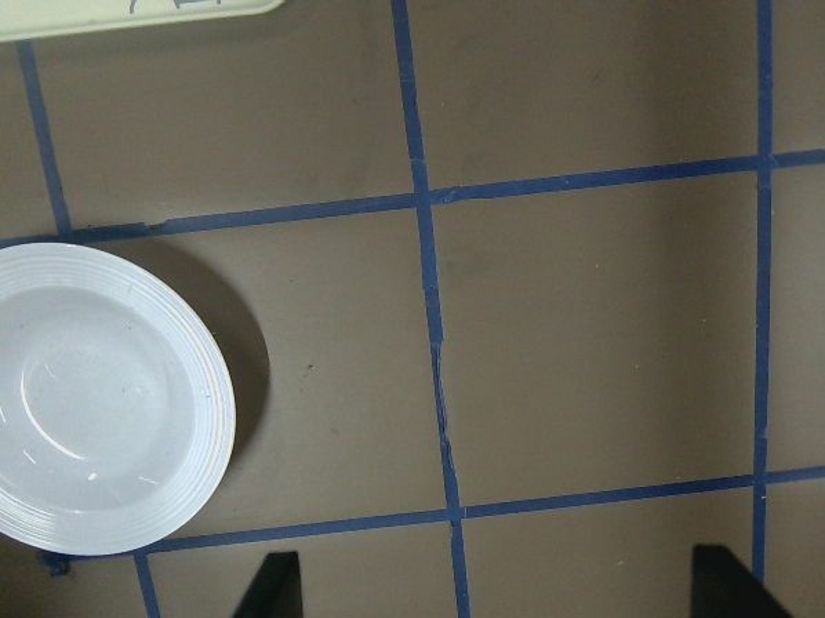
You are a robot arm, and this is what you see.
What side-to-side motion aligns the claw with the white round plate @ <117, 410>? No need to be exact. 25 cm left, more or less.
How far ahead of the fingertips is the white round plate @ <117, 410>, measured along the gripper's pointing direction? No need to be exact. Approximately 30 cm.
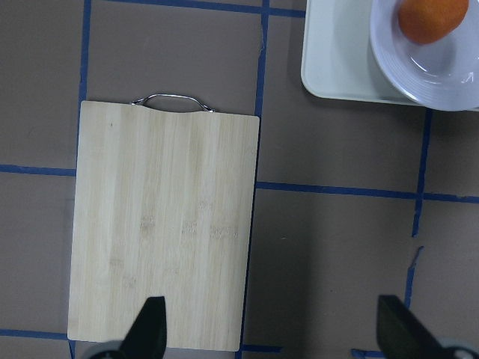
What side-to-side motion aligns the claw with the orange? No need to be exact. 22 cm right, more or less.
How far ahead of the fingertips is the orange, measured along the gripper's pointing direction? No need to be exact. Approximately 29 cm.
